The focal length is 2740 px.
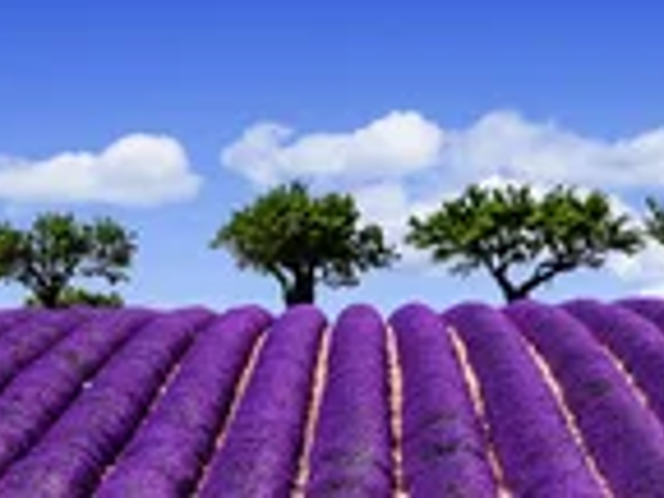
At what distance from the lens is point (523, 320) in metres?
40.9

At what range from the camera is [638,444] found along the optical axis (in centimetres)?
2255

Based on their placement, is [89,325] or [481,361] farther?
[89,325]

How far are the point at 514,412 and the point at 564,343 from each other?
8610mm

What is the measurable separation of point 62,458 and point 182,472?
112 cm

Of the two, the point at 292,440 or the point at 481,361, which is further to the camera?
the point at 481,361

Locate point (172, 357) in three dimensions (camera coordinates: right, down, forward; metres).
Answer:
(-2.01, 1.38, 34.99)

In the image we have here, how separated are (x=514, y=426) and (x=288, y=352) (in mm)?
9562

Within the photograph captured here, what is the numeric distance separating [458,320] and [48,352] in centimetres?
916

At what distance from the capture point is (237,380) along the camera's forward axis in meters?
32.2

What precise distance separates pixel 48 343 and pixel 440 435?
46.7ft

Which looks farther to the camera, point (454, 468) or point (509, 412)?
point (509, 412)

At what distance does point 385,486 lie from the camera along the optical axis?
20784 mm

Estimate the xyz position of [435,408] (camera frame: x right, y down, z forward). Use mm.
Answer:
(979, 1500, 25804)

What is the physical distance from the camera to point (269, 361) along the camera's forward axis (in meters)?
32.7

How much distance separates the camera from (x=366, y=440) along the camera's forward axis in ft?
76.6

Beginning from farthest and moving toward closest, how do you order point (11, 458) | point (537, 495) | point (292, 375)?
point (292, 375), point (11, 458), point (537, 495)

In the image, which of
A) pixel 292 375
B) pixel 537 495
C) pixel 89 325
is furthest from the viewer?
pixel 89 325

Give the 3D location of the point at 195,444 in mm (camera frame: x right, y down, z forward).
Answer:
(-1188, 1719, 24146)

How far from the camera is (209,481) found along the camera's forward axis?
21625 millimetres

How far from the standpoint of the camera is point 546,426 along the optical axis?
23975mm

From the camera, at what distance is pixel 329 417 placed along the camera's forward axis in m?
26.3

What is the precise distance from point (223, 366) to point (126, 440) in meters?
6.78
